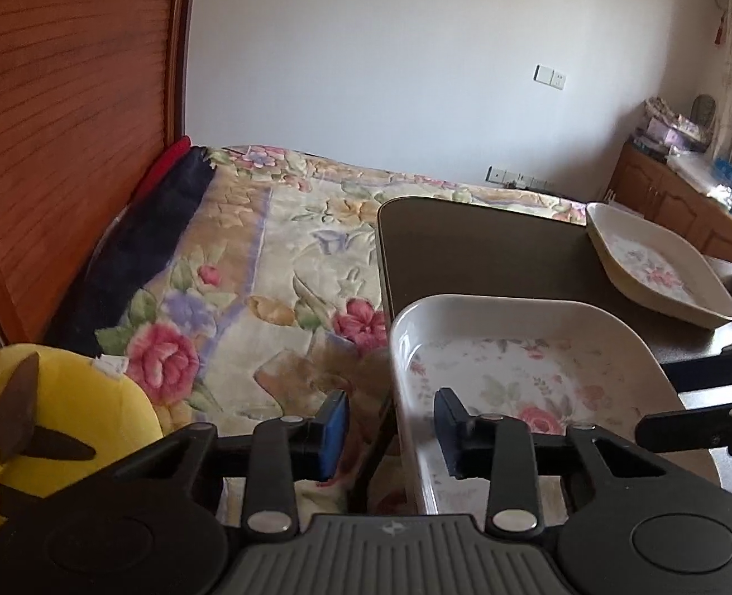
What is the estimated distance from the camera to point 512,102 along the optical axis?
5.962 feet

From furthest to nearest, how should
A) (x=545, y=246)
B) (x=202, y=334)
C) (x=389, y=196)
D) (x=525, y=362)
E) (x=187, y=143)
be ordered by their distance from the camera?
(x=389, y=196), (x=187, y=143), (x=202, y=334), (x=545, y=246), (x=525, y=362)

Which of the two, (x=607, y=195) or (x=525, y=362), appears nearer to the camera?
(x=525, y=362)

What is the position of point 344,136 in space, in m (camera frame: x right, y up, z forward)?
(-0.116, 0.799, 1.949)

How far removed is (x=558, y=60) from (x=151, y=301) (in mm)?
2059

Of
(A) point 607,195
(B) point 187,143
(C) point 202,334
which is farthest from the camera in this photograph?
(A) point 607,195

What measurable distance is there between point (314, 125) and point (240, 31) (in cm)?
61.6

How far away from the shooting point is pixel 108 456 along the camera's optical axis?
0.946ft

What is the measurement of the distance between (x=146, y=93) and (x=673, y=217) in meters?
2.126

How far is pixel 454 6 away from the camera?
1527 millimetres

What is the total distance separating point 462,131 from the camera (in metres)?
1.925

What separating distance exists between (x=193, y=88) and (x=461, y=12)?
133.8 centimetres

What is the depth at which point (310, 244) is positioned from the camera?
87.4cm

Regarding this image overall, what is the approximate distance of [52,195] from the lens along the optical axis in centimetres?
48.1

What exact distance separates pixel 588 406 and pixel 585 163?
7.514 feet

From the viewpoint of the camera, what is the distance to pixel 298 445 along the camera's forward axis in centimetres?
9.3

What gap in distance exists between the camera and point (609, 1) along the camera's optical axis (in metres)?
1.407

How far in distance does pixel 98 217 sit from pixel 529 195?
1.314 meters

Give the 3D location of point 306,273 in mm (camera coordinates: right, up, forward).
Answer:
(-114, 46, 788)

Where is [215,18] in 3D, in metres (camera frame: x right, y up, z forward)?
(-0.731, 1.305, 1.523)

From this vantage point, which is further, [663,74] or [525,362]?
[663,74]

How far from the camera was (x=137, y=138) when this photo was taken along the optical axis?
0.755m

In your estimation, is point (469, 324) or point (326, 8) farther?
point (326, 8)
